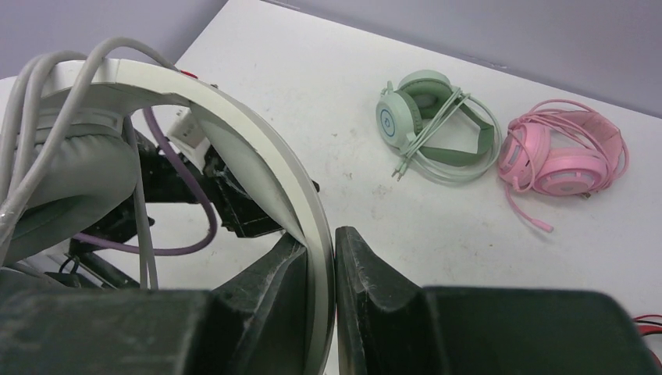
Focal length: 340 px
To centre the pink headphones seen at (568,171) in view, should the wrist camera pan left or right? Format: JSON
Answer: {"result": "right"}
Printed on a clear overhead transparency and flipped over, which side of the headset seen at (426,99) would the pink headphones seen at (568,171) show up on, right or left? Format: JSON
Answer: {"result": "left"}
